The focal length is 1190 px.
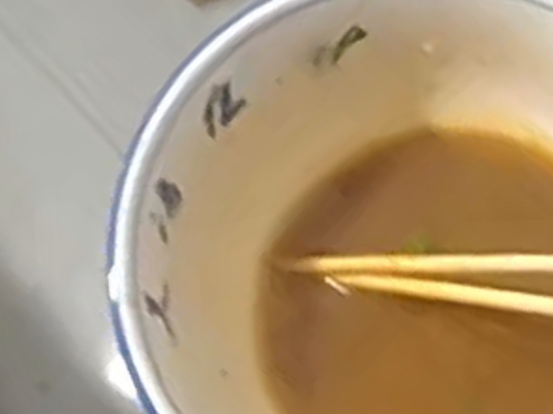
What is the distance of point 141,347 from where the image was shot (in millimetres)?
374

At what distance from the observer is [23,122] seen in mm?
1452

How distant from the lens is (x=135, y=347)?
37.4cm

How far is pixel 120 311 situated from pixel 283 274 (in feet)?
0.30

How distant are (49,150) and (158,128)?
3.545 feet

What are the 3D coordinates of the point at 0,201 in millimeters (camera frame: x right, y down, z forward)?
(-322, -6, 1445)

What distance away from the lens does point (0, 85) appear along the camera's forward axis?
57.31 inches

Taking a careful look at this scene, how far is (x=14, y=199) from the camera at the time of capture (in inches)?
56.95

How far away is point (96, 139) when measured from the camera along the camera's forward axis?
1451 mm

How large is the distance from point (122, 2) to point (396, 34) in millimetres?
1065

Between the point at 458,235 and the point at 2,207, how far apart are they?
1.07 metres

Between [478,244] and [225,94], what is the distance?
11.2 cm

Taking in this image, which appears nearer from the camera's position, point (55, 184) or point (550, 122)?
point (550, 122)

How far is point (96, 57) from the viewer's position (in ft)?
4.77

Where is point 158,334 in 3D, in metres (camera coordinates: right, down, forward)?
(-0.037, 0.041, 0.385)

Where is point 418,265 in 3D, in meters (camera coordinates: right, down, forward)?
(0.052, 0.021, 0.429)

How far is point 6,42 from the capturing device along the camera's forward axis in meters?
1.46

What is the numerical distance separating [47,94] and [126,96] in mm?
92

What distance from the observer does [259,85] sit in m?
0.44
